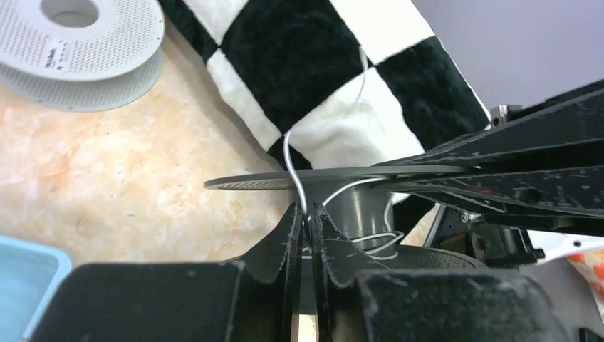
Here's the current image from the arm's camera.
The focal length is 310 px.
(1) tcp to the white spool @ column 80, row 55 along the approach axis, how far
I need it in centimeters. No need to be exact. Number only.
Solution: 24
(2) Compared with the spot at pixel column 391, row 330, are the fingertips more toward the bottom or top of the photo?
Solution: top
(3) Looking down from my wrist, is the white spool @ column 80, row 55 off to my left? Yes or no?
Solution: yes
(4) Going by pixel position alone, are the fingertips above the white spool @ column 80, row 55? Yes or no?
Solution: no
